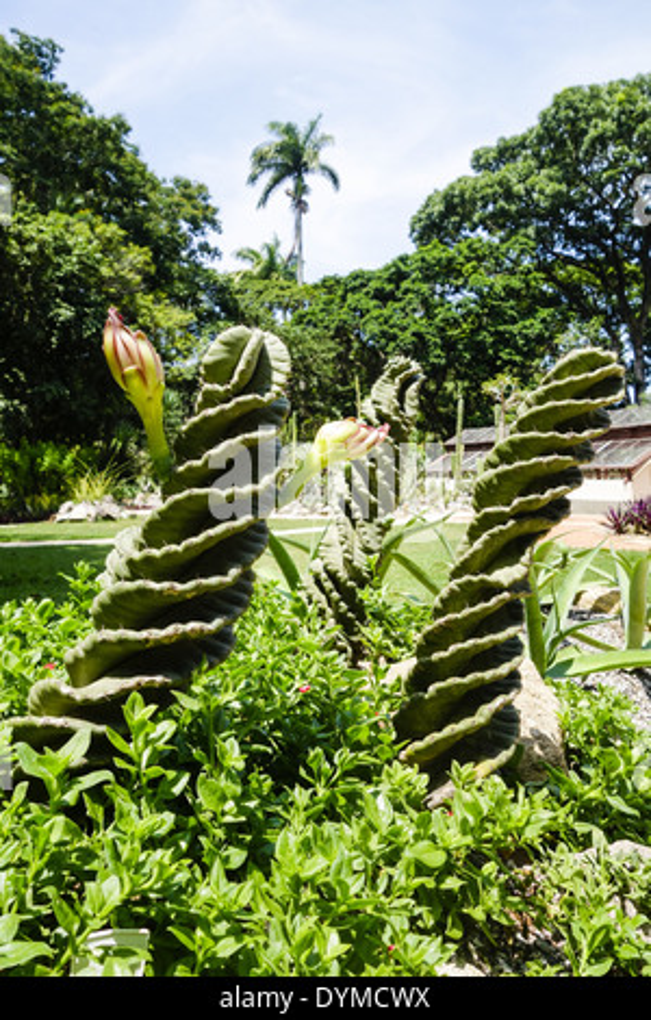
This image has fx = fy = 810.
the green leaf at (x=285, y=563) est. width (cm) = 4
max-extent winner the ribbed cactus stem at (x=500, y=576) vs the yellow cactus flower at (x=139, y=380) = ribbed cactus stem
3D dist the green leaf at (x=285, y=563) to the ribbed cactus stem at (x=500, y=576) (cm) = 82
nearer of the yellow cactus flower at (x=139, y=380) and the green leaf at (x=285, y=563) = yellow cactus flower
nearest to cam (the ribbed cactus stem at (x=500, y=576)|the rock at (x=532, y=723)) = ribbed cactus stem
